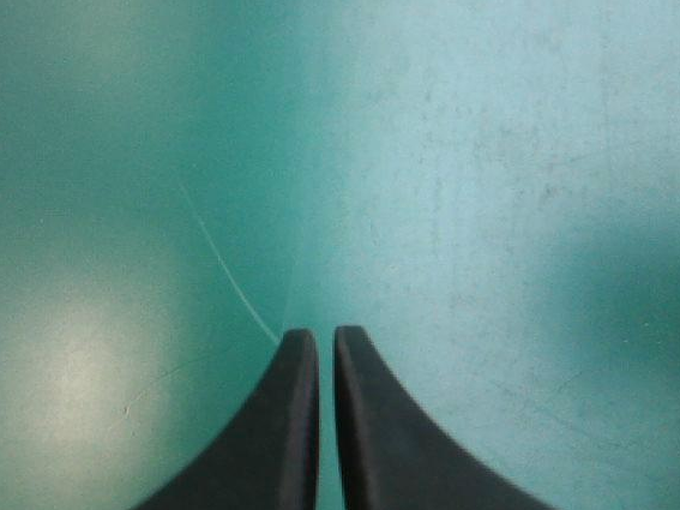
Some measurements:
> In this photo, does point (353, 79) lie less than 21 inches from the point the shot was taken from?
yes
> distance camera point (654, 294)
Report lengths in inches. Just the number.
12.2
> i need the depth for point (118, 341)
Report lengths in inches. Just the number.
11.4
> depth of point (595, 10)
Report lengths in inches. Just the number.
12.7
